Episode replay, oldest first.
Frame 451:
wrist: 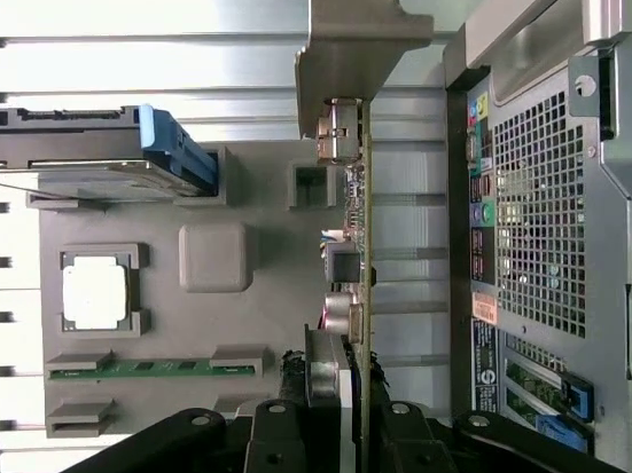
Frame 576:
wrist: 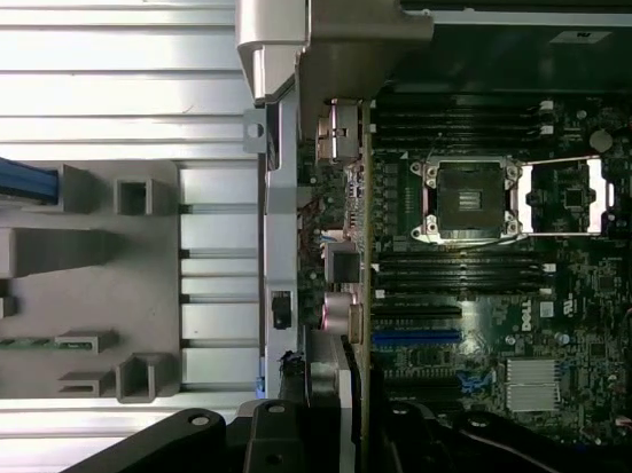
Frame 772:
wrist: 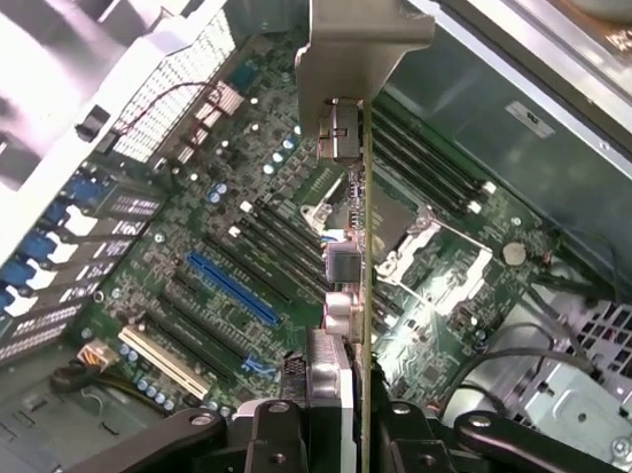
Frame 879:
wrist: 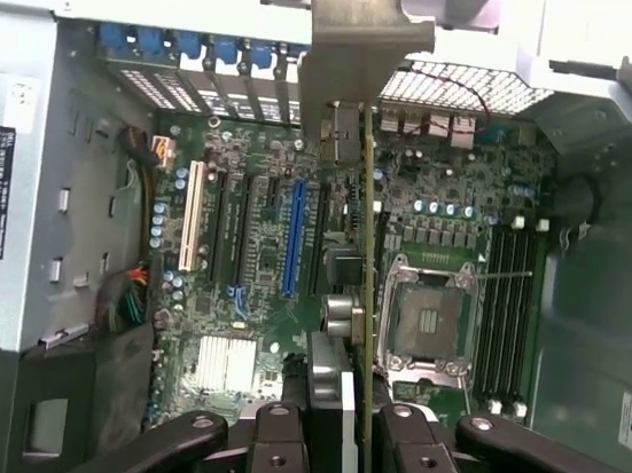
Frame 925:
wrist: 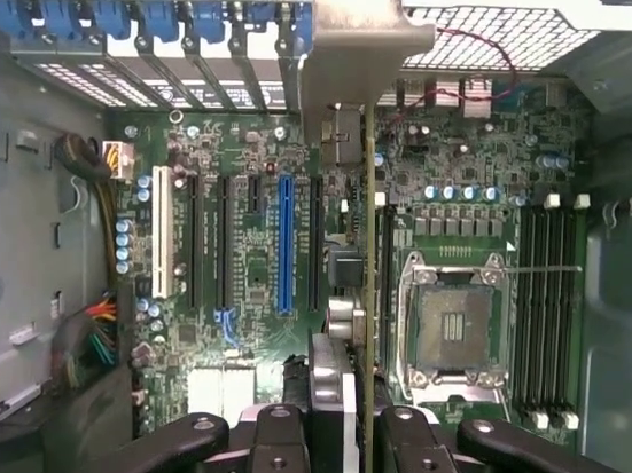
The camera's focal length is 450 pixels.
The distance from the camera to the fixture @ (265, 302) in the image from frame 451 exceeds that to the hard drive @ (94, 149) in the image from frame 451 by 6 inches.
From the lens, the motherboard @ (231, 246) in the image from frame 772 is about 15 inches away.
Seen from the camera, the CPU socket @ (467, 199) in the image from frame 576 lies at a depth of 15 inches.
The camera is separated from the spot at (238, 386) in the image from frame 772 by 15 inches.
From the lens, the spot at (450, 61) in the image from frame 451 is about 12 inches away.
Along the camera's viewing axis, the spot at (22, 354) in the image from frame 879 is 9 inches out.
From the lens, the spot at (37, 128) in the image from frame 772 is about 15 inches away.
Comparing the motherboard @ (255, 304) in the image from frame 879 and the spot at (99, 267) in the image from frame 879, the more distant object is the motherboard @ (255, 304) in the image from frame 879.
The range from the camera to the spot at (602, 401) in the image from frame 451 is 7 inches.
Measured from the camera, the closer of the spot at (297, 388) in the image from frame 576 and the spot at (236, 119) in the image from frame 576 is the spot at (297, 388) in the image from frame 576.
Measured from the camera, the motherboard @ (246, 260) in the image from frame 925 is 12 inches away.
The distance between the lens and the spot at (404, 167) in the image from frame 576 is 15 inches.
